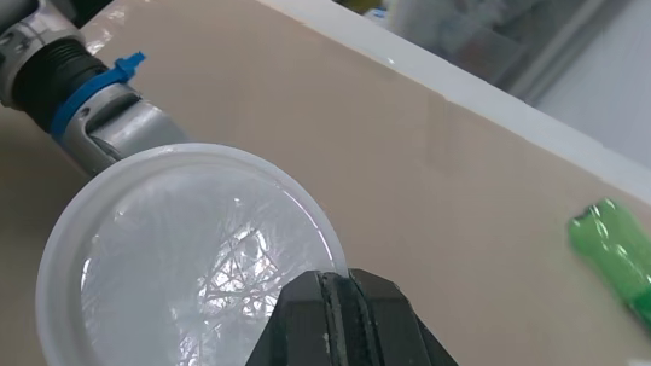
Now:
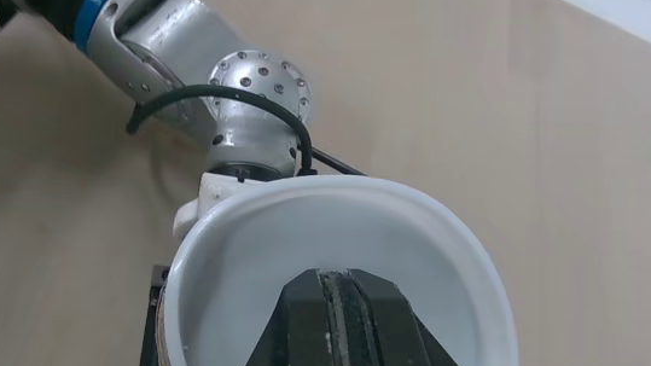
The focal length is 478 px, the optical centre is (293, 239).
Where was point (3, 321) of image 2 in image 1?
out of view
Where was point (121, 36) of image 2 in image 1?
[90, 133]
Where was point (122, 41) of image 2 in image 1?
[90, 137]
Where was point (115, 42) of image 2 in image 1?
[84, 138]
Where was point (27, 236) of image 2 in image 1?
out of view
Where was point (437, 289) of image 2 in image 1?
hidden
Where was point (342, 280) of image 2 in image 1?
on the gripper
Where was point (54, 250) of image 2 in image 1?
[5, 308]
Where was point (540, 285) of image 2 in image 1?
hidden
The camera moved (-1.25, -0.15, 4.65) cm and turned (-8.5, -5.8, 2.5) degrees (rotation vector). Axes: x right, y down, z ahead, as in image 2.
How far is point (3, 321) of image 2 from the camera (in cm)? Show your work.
Same point in image 1: out of view, so can't triangulate
Depth by eye: about 23.1 cm
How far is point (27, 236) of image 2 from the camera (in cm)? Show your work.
Same point in image 1: out of view, so can't triangulate
Depth by eye: about 25.4 cm
